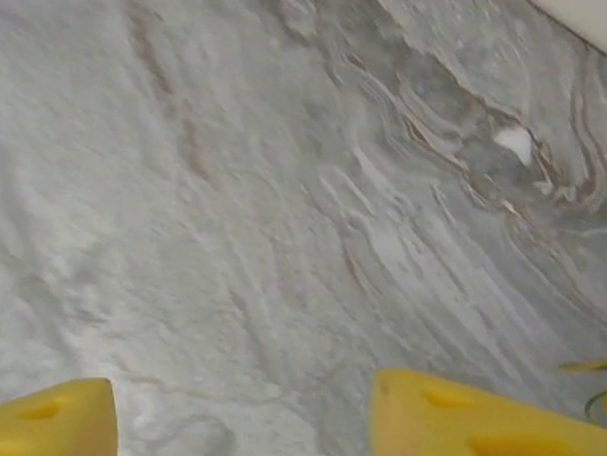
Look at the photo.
Check: the surface at <20, 71> nearer than 600 millimeters to camera?
Answer: yes
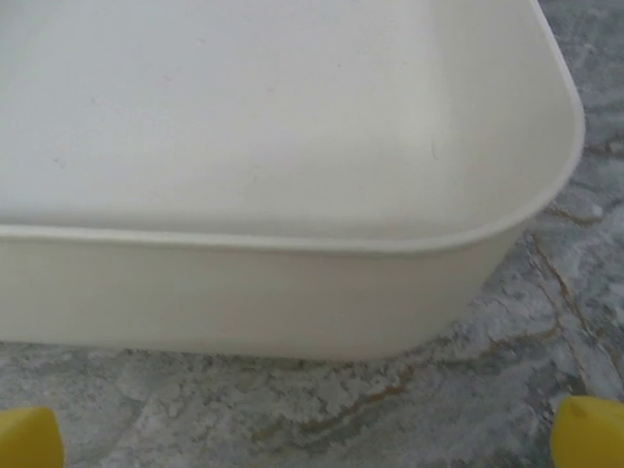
Check: the surface at <576, 178> nearer than 290 millimeters to camera?
Answer: yes
